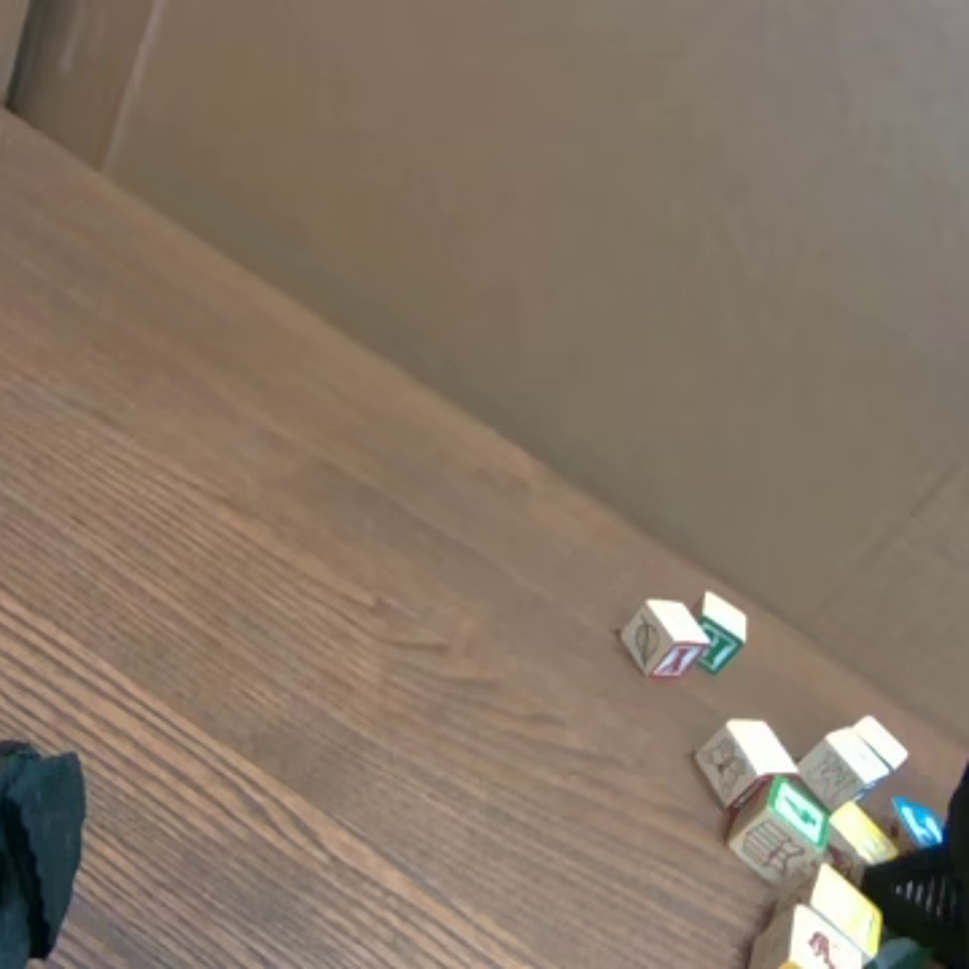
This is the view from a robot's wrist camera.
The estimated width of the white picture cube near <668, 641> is 39 millimetres.
